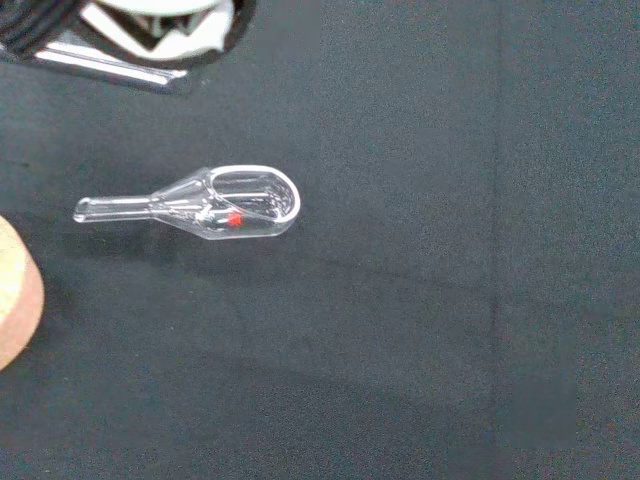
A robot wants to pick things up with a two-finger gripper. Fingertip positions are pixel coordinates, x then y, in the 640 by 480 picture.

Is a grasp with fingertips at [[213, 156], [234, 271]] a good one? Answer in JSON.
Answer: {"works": true}

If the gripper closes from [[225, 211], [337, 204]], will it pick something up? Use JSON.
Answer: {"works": false, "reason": "finger_hits_object"}

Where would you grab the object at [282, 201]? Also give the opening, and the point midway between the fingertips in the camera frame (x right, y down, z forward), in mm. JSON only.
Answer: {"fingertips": [[193, 269], [202, 157]], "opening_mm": 67, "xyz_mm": [-63, -15, 308]}

